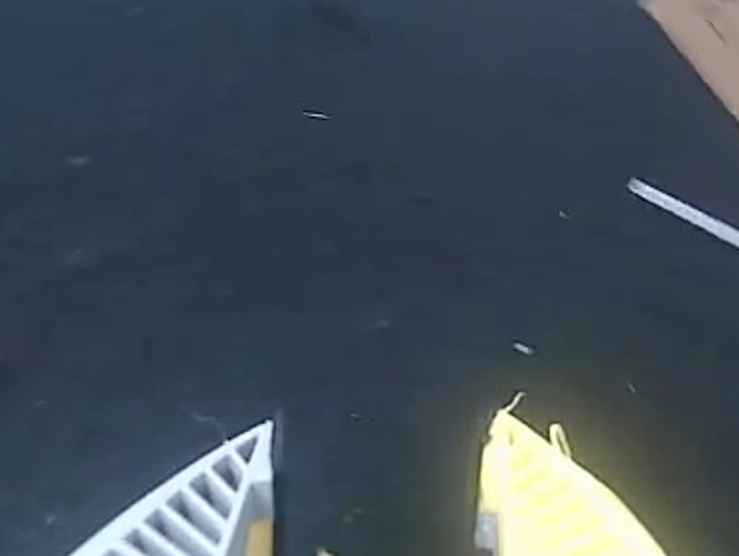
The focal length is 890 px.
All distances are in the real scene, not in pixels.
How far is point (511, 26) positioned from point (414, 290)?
126 millimetres

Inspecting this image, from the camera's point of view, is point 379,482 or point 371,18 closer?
point 379,482

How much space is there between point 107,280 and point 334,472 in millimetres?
82

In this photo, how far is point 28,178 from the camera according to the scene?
0.26 meters

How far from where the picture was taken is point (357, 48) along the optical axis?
306 millimetres

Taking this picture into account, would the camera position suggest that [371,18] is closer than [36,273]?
No

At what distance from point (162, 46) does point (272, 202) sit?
0.268 ft

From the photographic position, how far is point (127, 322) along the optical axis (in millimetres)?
227

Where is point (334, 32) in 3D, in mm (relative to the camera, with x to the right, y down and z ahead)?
(-12, -83, 311)

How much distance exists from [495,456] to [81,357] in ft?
0.42

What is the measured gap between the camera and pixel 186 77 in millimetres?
292

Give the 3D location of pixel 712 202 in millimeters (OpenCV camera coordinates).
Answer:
(100, -22, 263)

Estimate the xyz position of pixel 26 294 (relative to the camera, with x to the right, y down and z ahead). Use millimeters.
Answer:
(-88, 4, 231)

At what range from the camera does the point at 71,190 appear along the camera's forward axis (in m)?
0.26

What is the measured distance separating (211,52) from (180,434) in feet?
0.48

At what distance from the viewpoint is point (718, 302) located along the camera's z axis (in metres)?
0.24

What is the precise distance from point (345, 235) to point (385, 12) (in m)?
0.11

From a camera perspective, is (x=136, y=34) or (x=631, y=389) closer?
(x=631, y=389)

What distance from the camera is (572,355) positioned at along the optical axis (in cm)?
22.6

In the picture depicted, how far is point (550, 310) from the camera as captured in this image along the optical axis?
23.6 cm

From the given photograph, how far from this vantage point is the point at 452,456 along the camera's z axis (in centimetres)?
20.6
